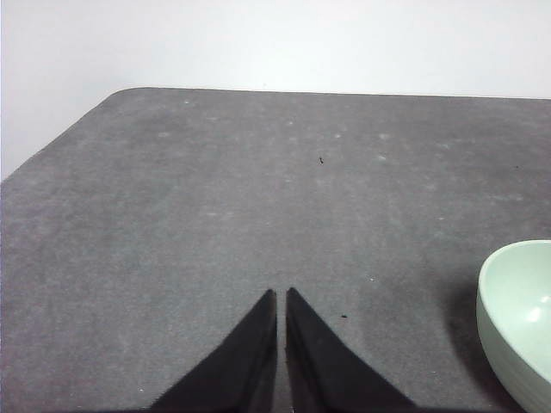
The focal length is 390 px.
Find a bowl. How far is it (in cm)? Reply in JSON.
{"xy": [513, 301], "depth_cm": 25.8}
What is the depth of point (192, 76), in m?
0.703
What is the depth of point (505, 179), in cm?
44.9
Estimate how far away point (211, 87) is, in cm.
71.4
